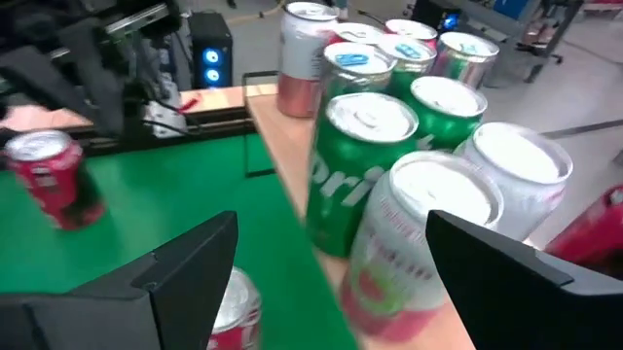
Right now, the red cola can @ (x=46, y=158) is 37.2 centimetres from the gripper tips.
With the gripper as reference, the green can @ (x=366, y=127) sits to the right.
The gap from the gripper tips to the red strawberry soda can @ (x=587, y=244) is around 18.7 centimetres.
The camera sees the green can @ (x=366, y=127) at a depth of 18.5 centimetres.
